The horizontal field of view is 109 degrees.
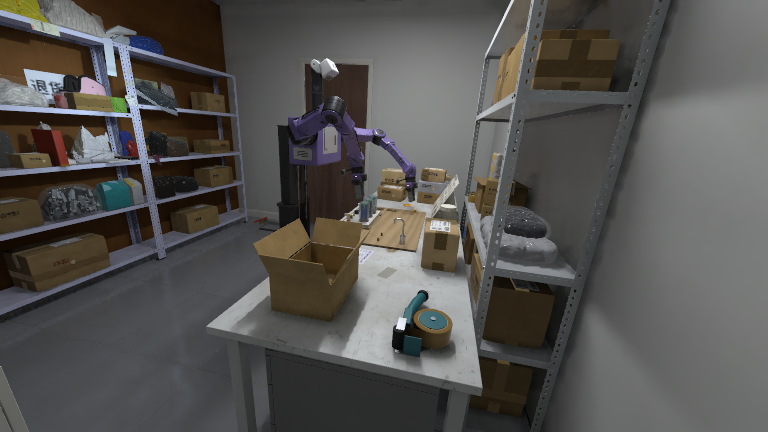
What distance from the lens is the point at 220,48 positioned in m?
3.389

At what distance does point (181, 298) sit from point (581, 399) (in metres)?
2.452

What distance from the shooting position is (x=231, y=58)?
3.454 meters

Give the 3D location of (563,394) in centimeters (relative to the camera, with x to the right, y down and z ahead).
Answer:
(62.8, 62.4, 97.2)

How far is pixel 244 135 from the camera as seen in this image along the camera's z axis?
3702mm

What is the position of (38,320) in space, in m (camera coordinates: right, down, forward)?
(-2.205, 0.667, 1.773)

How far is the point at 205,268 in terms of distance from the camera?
2.521 meters

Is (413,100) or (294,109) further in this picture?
(294,109)

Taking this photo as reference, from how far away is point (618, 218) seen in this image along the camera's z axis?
79.0 cm

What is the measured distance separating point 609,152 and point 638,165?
15.5cm

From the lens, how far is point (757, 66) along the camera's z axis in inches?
18.69

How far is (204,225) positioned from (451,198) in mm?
2782

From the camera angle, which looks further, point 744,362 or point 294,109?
point 294,109

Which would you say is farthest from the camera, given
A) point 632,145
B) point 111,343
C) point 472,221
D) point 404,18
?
point 404,18

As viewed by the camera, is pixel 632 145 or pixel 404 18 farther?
pixel 404 18

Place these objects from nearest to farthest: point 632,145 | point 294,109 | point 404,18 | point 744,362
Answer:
1. point 744,362
2. point 632,145
3. point 404,18
4. point 294,109

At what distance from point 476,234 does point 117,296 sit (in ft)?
8.442

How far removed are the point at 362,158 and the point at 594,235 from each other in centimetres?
103.4

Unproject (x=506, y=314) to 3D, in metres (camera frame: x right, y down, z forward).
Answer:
(0.460, 0.370, 1.043)

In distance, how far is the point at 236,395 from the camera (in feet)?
2.784

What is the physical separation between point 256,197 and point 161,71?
67.16 inches

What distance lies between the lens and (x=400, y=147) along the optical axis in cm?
331.2

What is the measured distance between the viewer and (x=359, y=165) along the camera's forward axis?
1.456 m
